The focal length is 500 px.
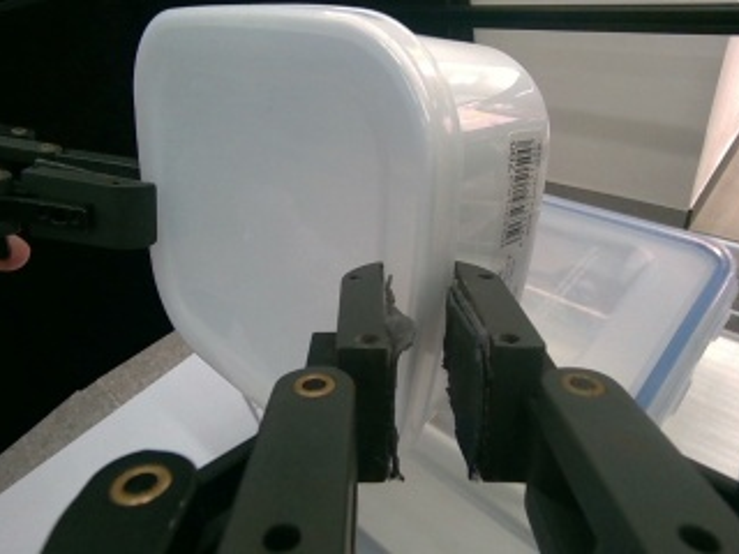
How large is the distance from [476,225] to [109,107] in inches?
45.78

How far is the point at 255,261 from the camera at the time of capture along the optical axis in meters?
0.173

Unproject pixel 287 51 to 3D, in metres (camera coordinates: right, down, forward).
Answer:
(-0.020, -0.054, 0.120)

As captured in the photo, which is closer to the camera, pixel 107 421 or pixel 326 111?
pixel 326 111

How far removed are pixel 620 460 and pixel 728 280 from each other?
185 millimetres

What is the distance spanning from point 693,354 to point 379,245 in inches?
5.47

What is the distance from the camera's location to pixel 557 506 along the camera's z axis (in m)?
0.064

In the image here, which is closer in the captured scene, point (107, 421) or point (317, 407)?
point (317, 407)

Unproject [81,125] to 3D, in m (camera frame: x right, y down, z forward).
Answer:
(-0.596, -0.314, 1.039)

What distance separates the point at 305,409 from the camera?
63mm

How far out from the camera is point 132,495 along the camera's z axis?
5.3 cm

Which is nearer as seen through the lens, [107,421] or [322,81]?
[322,81]

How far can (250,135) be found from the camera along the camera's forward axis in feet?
0.494

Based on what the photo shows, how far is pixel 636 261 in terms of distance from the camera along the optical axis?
0.218 meters

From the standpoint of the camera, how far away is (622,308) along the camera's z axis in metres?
0.201

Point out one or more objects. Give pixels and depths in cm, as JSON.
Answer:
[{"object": "blue-rimmed box", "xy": [624, 301], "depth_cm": 20.3}, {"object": "tub", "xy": [301, 183], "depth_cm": 14.1}]

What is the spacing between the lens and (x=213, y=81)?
0.153 meters

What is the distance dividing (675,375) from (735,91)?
1.721m
